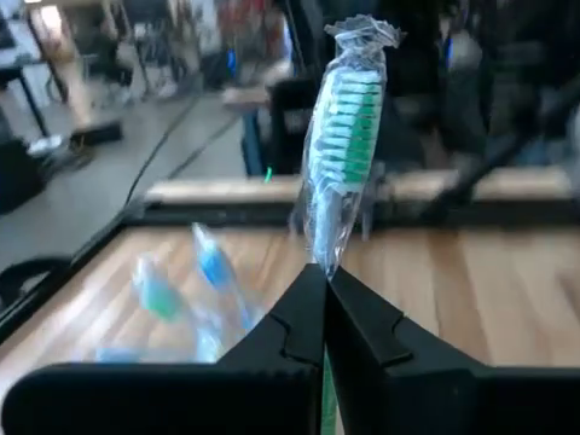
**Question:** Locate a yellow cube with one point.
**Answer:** No yellow cube in this image

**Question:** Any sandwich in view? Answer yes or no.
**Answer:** No

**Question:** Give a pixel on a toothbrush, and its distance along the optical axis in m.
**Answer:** column 343, row 134, 0.11 m

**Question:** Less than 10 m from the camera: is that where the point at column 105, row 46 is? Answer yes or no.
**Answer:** Yes

